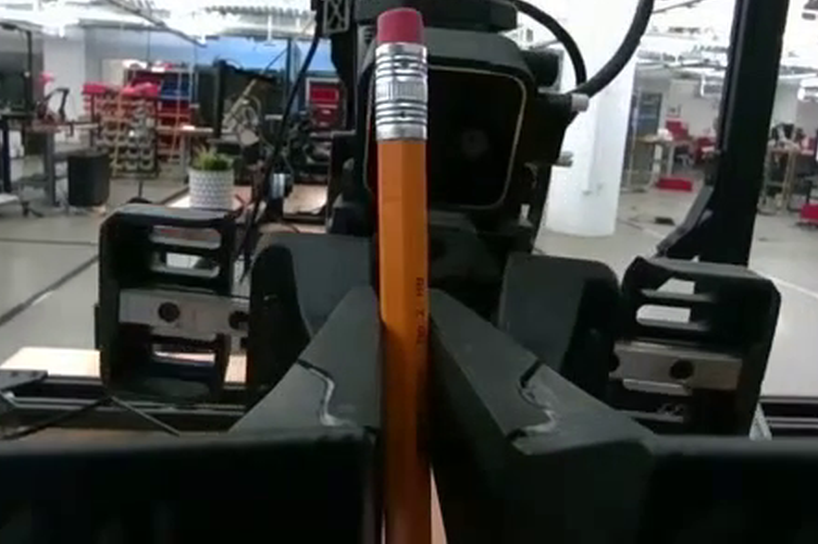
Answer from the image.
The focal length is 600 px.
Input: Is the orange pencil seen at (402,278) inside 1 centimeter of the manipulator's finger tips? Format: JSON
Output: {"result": false}
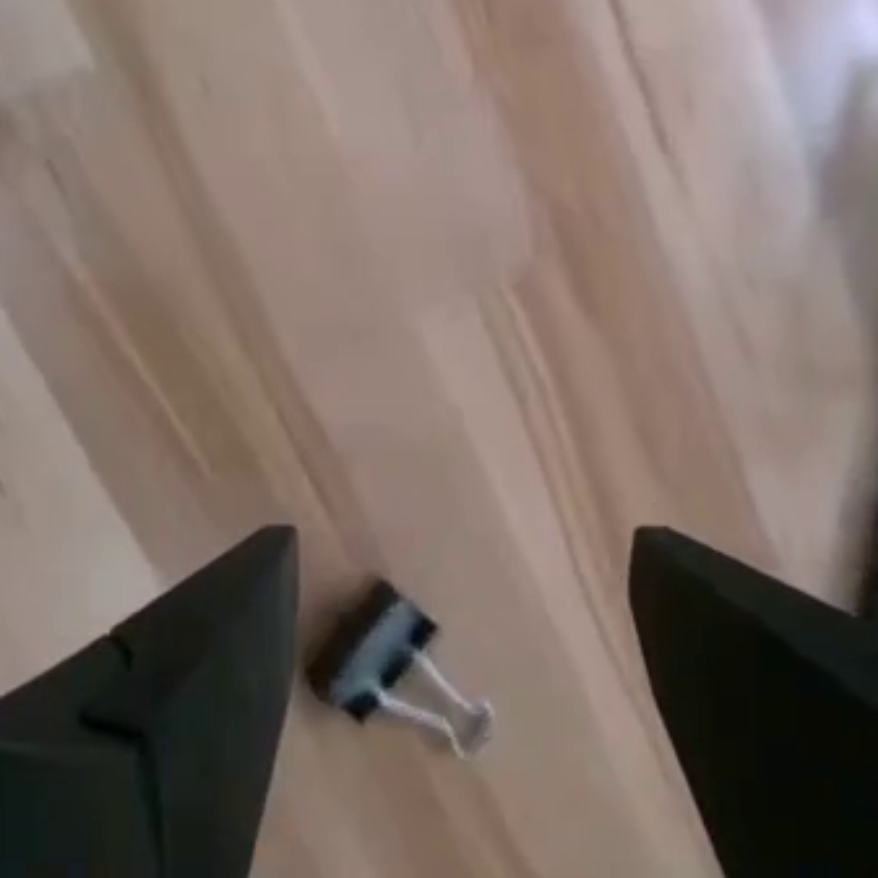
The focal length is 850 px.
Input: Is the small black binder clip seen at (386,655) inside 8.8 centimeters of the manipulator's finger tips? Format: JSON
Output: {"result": false}
